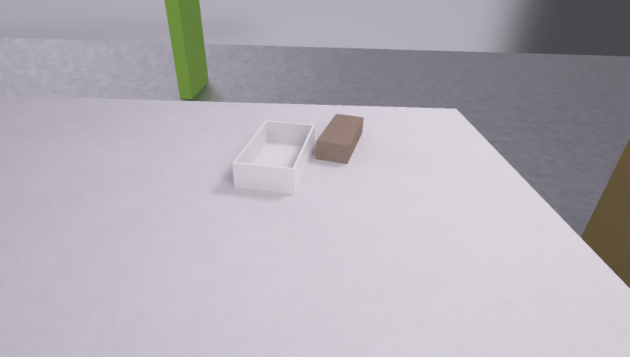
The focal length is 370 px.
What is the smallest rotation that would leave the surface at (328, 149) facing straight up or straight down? 90 degrees.
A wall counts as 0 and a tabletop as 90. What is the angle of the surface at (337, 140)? 88 degrees.
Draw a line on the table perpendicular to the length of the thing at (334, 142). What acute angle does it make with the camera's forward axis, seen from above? 73 degrees.
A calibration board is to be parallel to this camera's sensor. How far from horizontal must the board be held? 60 degrees.
